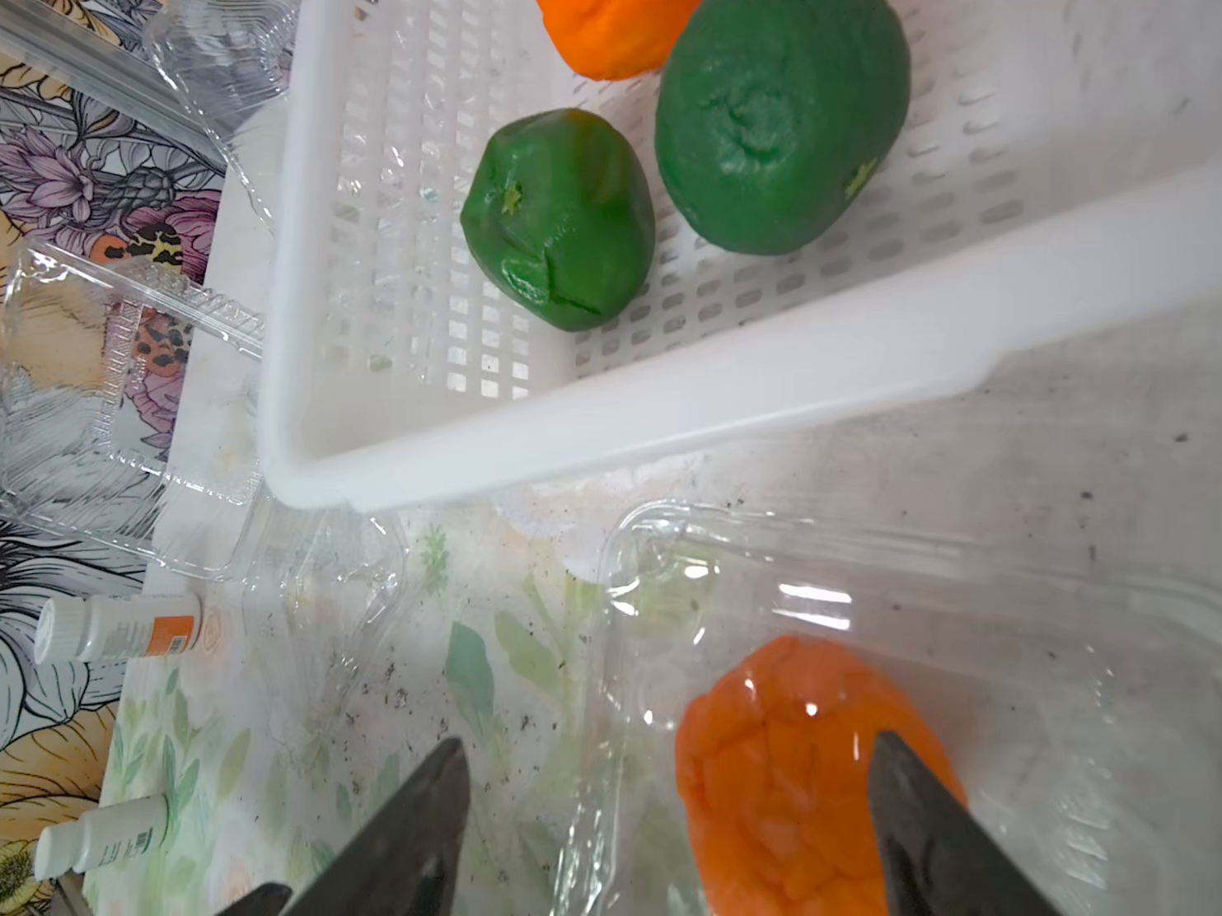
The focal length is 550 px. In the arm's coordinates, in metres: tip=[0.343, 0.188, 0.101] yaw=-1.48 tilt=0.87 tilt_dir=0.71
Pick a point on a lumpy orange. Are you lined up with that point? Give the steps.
Lumpy orange: pixel (780, 732)
Going straight down, the gripper lands at: (793, 697)
Error right in the picture ~ -0.003 m
Error up in the picture ~ -0.007 m
Picture right, in the arm's axes = (cos(yaw), sin(yaw)) = (cos(-1.48), sin(-1.48)) = (0.091, -0.996)
Picture up, in the arm's axes = (-sin(yaw), cos(yaw)) = (0.996, 0.091)
Move = error right * picture right + error up * picture up = -0.003 * (0.091, -0.996) + (-0.007) * (0.996, 0.091) = (-0.007, 0.002) m
Target = tip + move = (0.343, 0.188) + (-0.007, 0.002) = (0.336, 0.190) m
Length of the move = sqrt((-0.007)**2 + 0.002**2) = 0.007 m
Lined up (within 0.02 m)? 0.007 < 0.02, so yes
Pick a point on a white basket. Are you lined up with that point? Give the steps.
White basket: pixel (1088, 86)
Going straight down, the gripper lands at: (793, 697)
Error right in the picture ~ 0.080 m
Error up in the picture ~ 0.152 m
Picture right, in the arm's axes = (cos(yaw), sin(yaw)) = (cos(-1.48), sin(-1.48)) = (0.091, -0.996)
Picture up, in the arm's axes = (-sin(yaw), cos(yaw)) = (0.996, 0.091)
Move = error right * picture right + error up * picture up = 0.080 * (0.091, -0.996) + 0.152 * (0.996, 0.091) = (0.159, -0.066) m
Target = tip + move = (0.343, 0.188) + (0.159, -0.066) = (0.502, 0.122) m
Length of the move = sqrt(0.159**2 + (-0.066)**2) = 0.172 m
Lined up (within 0.02 m)? 0.172 >= 0.02, so no
